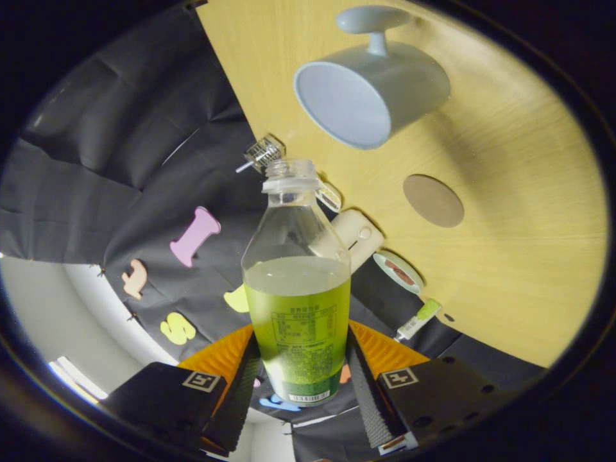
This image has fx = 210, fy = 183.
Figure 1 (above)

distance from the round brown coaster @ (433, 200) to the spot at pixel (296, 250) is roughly 11 inches
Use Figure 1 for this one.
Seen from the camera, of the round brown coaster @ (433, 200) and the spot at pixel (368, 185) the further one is the spot at pixel (368, 185).
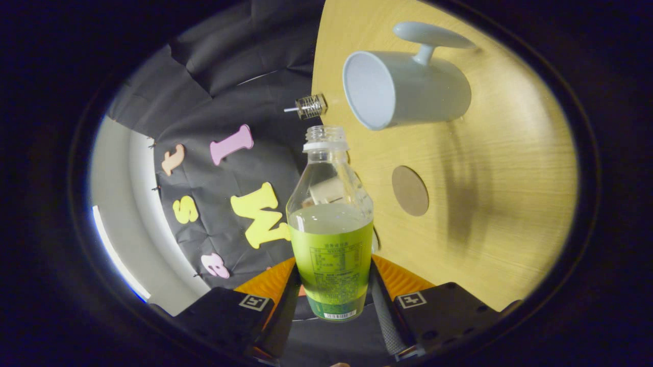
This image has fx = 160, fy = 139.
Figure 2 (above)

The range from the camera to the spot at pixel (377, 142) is 13 inches.
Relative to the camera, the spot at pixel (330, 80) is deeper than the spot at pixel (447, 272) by 6 inches.
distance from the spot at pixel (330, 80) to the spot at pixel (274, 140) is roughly 20 inches
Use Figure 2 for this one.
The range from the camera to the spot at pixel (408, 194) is 12 inches.
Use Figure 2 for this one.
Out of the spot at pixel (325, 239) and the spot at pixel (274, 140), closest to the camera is the spot at pixel (325, 239).
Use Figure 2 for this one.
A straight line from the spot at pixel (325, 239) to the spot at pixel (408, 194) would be 10 inches long.
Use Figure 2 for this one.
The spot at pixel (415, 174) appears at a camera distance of 10 inches.
